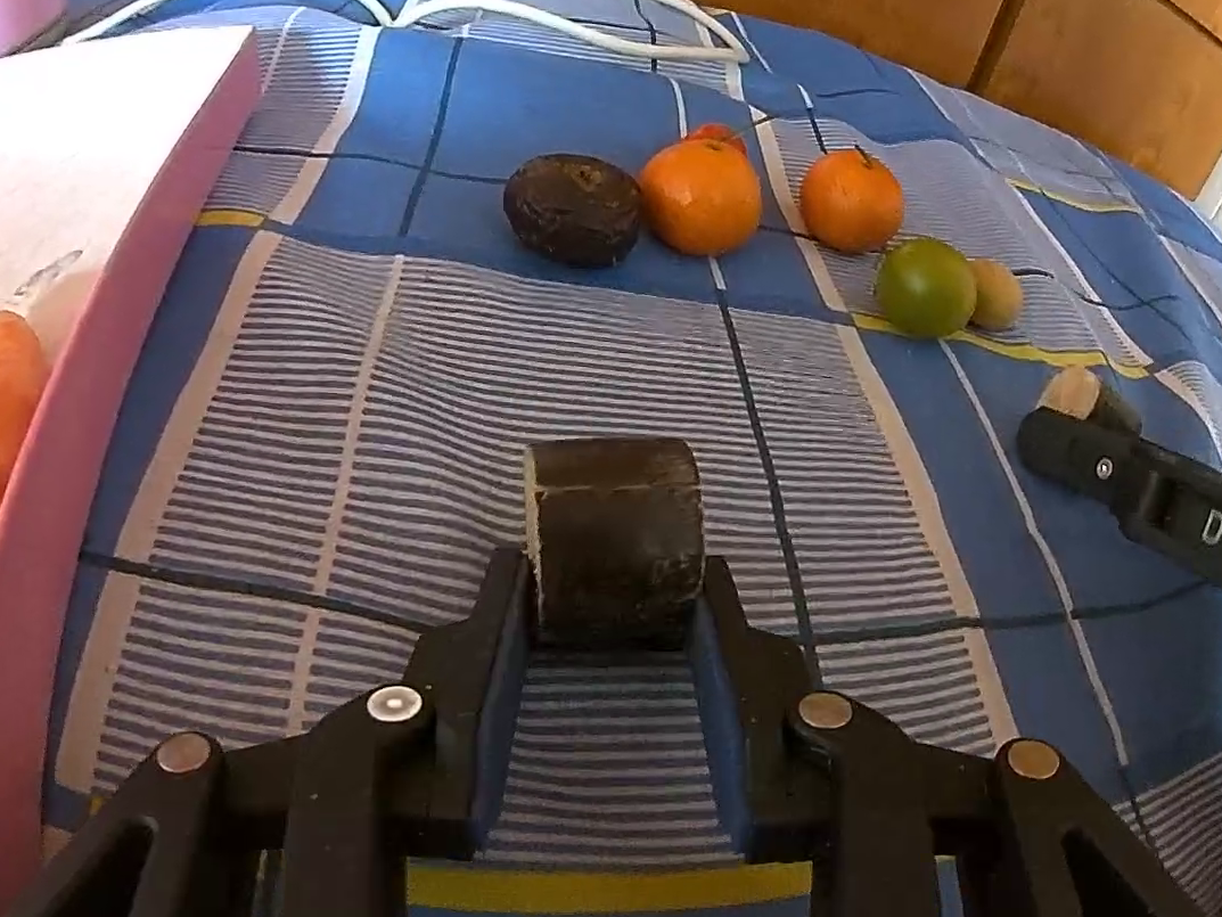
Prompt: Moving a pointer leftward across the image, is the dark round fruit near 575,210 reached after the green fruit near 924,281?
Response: yes

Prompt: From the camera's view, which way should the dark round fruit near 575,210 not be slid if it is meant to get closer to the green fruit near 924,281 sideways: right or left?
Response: left

